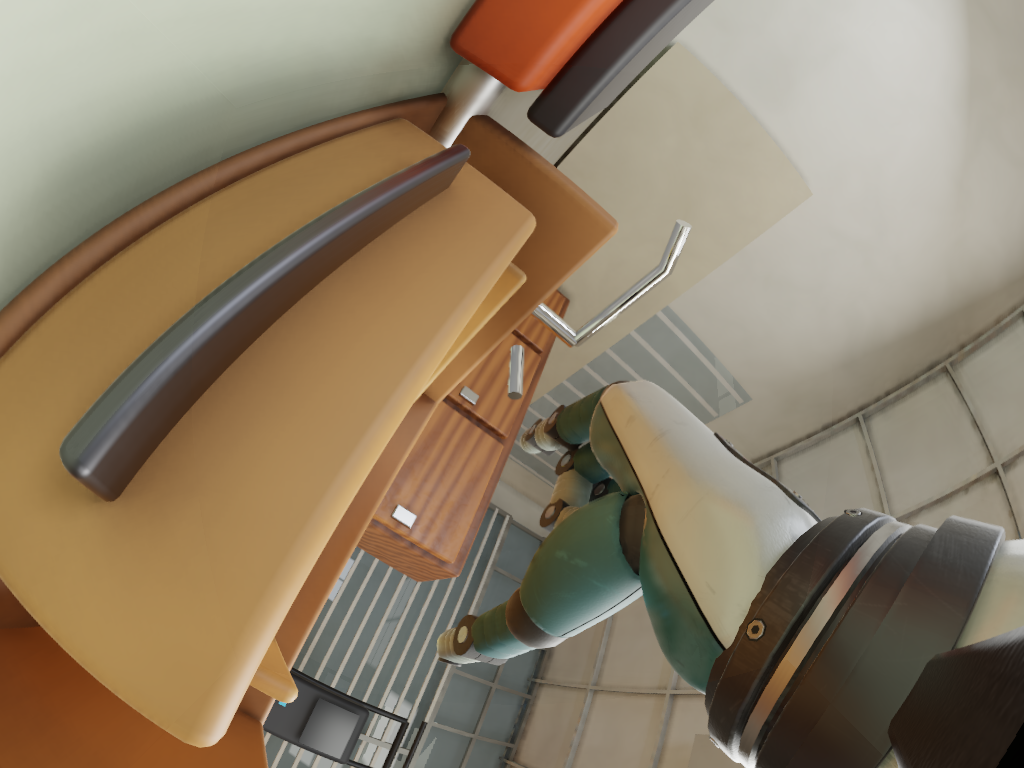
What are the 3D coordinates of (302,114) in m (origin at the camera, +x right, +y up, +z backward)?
(-0.048, 0.062, -0.071)

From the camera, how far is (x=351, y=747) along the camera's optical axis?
1.242 meters

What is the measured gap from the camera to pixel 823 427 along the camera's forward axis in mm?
2022

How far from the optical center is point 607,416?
126 millimetres

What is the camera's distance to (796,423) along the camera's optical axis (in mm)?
2082

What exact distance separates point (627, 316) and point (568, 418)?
6.143ft

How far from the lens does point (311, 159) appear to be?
73 millimetres

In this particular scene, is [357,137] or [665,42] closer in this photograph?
[357,137]

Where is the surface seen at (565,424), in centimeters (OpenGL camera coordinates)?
(2.2, -1.7, -16.9)

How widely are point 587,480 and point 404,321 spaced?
0.425 ft

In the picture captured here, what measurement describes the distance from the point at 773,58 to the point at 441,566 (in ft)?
6.867

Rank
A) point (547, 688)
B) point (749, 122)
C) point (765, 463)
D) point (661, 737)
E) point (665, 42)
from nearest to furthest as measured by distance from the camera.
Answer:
1. point (665, 42)
2. point (749, 122)
3. point (661, 737)
4. point (765, 463)
5. point (547, 688)

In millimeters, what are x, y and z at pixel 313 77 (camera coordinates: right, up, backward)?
(-43, 66, -63)

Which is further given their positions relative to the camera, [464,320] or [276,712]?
[276,712]

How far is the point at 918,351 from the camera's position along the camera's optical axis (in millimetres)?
1448

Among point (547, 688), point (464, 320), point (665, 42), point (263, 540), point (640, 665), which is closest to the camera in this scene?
point (263, 540)

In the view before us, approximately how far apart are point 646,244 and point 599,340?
0.593 meters

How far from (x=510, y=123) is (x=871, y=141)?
1902 mm

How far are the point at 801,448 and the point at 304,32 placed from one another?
2828mm

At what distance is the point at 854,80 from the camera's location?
2.846ft

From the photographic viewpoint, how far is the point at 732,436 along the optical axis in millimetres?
2327

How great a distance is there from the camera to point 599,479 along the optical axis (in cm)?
17.2
